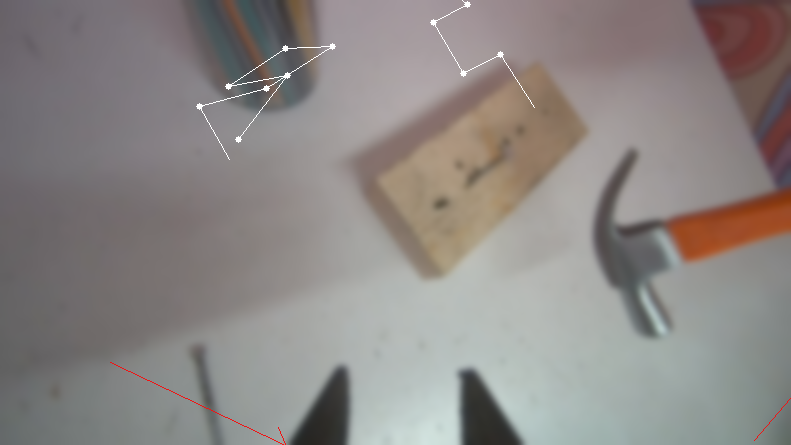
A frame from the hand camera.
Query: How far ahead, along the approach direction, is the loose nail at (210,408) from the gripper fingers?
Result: 4.7 centimetres
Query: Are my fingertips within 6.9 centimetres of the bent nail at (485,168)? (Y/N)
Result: N
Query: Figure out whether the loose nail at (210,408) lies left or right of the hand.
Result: left
